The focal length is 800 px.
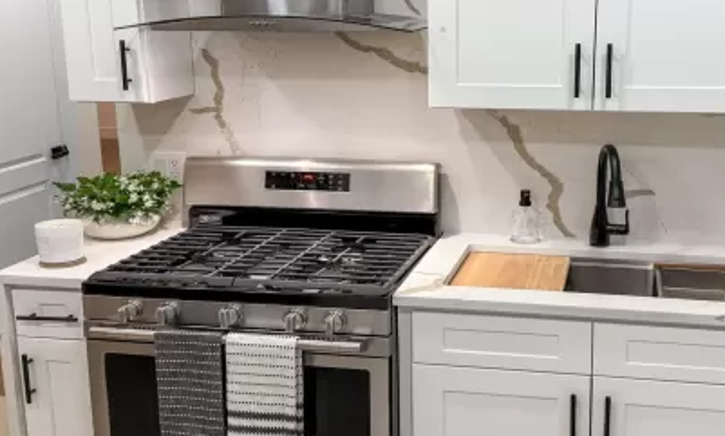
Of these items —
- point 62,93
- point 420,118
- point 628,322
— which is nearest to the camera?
point 628,322

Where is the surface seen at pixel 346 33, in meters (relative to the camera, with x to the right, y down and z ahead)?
(-0.05, -0.62, 2.66)

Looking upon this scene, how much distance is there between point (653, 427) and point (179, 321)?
4.26 ft

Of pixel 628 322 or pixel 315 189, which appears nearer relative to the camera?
pixel 628 322

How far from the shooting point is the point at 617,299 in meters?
2.06

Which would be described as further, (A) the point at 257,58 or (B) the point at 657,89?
(A) the point at 257,58

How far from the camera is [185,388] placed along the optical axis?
2.28 meters

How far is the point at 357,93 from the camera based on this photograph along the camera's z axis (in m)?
2.70

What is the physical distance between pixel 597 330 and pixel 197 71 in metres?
1.63

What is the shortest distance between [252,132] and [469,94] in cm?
89

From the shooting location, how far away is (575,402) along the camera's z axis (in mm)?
2102

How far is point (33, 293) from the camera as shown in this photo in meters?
2.49

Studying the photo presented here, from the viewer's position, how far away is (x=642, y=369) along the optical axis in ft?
6.69

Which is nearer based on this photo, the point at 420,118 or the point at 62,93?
the point at 420,118

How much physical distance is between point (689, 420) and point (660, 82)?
0.90m

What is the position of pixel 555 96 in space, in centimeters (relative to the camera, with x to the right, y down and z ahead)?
(55, -35, 221)

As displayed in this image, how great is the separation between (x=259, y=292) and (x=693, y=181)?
137cm

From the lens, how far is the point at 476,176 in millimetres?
2647

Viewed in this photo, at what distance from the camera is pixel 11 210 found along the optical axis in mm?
4097

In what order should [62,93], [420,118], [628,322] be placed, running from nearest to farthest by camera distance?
1. [628,322]
2. [420,118]
3. [62,93]

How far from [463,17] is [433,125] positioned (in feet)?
1.65

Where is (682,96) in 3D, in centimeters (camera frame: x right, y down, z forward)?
(88, -33, 210)

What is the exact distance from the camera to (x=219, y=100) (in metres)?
2.84
